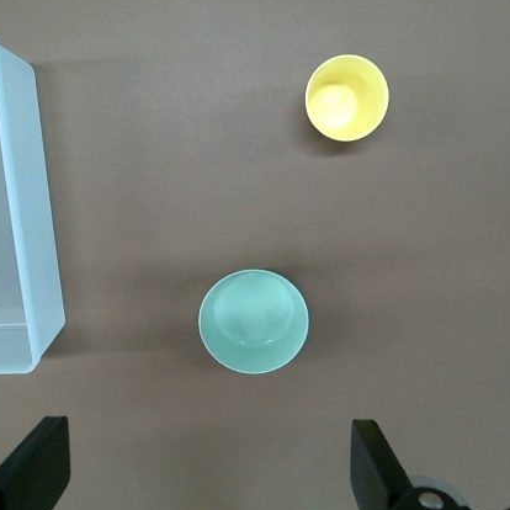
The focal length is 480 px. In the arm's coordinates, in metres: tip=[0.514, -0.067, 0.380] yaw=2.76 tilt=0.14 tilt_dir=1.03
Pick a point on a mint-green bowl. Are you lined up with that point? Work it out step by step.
Mint-green bowl: at (254, 323)
Spot straight below the gripper: (241, 224)
Gap right in the image ≈ 0.014 m
Gap up in the image ≈ -0.121 m
Image right, in the arm's axes = (cos(yaw), sin(yaw)) = (cos(2.76), sin(2.76)) = (-0.928, 0.372)
Image up, in the arm's axes = (-sin(yaw), cos(yaw)) = (-0.372, -0.928)
Move = gap right · image right + gap up · image up = 0.014 · (-0.928, 0.372) + (-0.121) · (-0.372, -0.928) = (0.032, 0.117) m
Target = tip + move = (0.514, -0.067) + (0.032, 0.117) = (0.546, 0.050) m
Distance to move = √(0.032² + 0.117²) = 0.121 m
Lined up (within 0.02 m)? 0.121 ≥ 0.02, so no
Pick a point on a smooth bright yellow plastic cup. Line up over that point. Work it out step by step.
Smooth bright yellow plastic cup: at (346, 95)
Spot straight below the gripper: (241, 224)
Gap right in the image ≈ 0.117 m
Gap up in the image ≈ 0.140 m
Image right, in the arm's axes = (cos(yaw), sin(yaw)) = (cos(2.76), sin(2.76)) = (-0.928, 0.372)
Image up, in the arm's axes = (-sin(yaw), cos(yaw)) = (-0.372, -0.928)
Move = gap right · image right + gap up · image up = 0.117 · (-0.928, 0.372) + 0.140 · (-0.372, -0.928) = (-0.161, -0.086) m
Target = tip + move = (0.514, -0.067) + (-0.161, -0.086) = (0.353, -0.153) m
Distance to move = √((-0.161)² + (-0.086)²) = 0.183 m
Lined up already (within 0.02 m)? 0.183 ≥ 0.02, so no
